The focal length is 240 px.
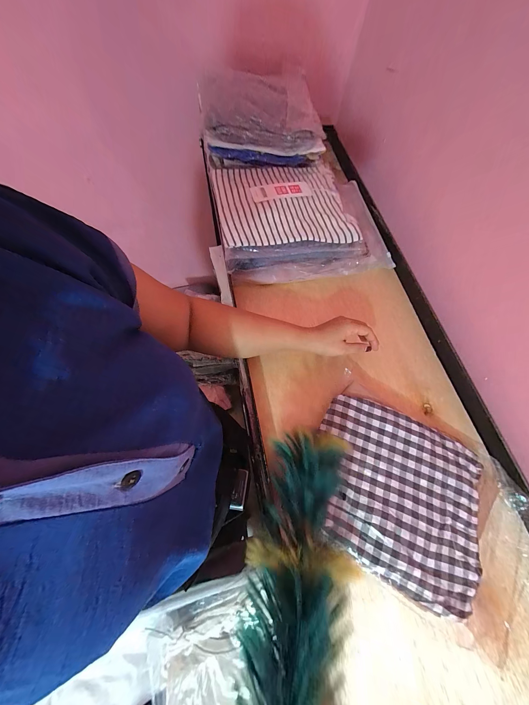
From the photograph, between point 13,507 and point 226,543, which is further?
point 226,543

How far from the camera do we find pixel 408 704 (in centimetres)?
29.6

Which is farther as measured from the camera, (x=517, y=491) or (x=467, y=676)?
(x=517, y=491)

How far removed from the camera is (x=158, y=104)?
647 millimetres

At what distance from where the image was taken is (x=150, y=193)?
2.873ft

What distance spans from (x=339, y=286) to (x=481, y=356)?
90.4 cm

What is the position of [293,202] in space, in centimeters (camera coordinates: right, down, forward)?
(6.3, -30.9, 49.9)

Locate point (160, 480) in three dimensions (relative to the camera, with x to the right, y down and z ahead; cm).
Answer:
(-9.5, 11.8, 22.4)

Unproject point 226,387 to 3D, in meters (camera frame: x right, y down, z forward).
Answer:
(-0.188, 0.180, 1.235)

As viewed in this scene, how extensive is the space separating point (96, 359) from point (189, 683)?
0.58 m

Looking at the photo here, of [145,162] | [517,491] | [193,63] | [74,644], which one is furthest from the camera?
[145,162]

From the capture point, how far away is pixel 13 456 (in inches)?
5.69

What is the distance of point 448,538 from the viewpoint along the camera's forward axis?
348 millimetres

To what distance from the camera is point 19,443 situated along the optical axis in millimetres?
148

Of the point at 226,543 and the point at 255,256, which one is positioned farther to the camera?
the point at 226,543

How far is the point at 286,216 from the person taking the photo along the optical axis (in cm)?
49.3

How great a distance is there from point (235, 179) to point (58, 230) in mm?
450

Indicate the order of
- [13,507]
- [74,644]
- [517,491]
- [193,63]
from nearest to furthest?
[13,507] → [74,644] → [517,491] → [193,63]

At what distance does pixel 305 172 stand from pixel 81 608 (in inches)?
29.21

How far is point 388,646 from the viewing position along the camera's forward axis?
1.042 feet

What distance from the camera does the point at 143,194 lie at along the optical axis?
2.853 ft

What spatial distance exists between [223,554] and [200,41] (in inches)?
46.91

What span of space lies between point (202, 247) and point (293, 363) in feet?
2.54
